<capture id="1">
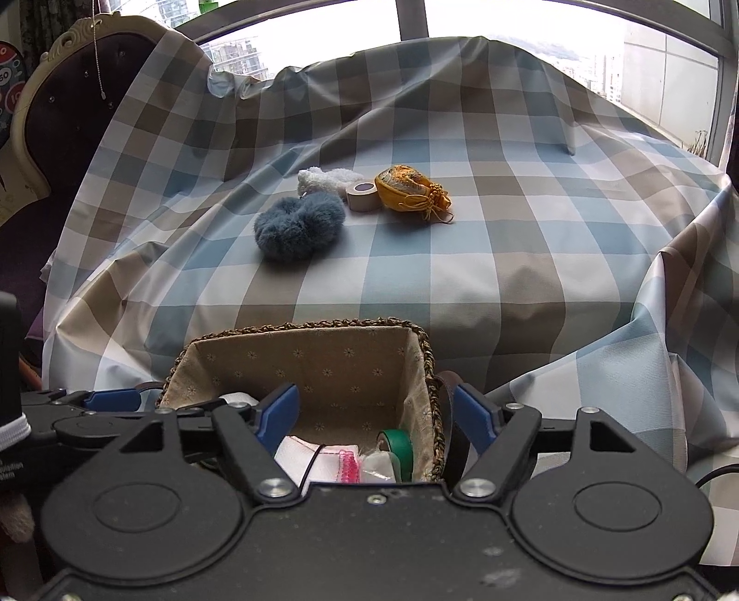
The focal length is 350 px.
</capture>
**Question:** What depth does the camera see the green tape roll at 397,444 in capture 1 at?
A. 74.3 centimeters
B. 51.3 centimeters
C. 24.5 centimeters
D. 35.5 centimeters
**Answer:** C. 24.5 centimeters

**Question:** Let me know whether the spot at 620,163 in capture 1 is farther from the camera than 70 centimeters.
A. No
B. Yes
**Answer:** A. No

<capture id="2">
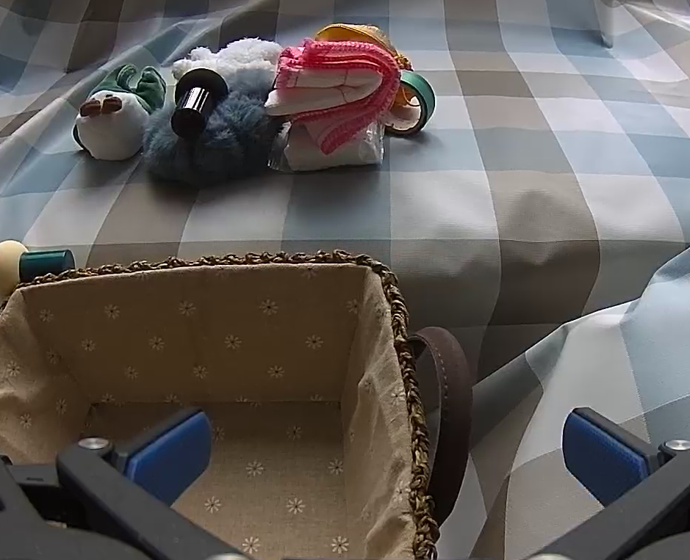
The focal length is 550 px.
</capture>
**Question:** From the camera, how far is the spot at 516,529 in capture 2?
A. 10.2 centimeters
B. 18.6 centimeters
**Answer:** B. 18.6 centimeters

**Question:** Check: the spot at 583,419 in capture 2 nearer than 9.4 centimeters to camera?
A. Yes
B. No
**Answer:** B. No

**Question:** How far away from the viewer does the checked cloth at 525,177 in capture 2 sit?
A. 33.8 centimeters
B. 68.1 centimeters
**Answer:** A. 33.8 centimeters

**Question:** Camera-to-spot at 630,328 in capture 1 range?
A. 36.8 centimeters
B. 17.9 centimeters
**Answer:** B. 17.9 centimeters

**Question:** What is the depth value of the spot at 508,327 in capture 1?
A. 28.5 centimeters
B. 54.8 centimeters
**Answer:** A. 28.5 centimeters

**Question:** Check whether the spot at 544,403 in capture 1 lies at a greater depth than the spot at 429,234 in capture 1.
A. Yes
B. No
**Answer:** B. No

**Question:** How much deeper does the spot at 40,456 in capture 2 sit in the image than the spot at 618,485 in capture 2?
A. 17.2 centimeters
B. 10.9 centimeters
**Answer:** A. 17.2 centimeters

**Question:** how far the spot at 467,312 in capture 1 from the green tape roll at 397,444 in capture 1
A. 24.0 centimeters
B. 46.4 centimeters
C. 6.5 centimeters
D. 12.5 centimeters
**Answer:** D. 12.5 centimeters

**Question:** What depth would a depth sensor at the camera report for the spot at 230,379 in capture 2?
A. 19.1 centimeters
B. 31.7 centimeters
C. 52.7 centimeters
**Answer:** B. 31.7 centimeters

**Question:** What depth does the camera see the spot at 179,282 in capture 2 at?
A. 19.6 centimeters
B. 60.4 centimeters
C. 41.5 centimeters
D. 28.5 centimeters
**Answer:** D. 28.5 centimeters

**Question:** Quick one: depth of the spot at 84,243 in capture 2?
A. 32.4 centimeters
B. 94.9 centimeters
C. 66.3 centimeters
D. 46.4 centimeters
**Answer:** A. 32.4 centimeters

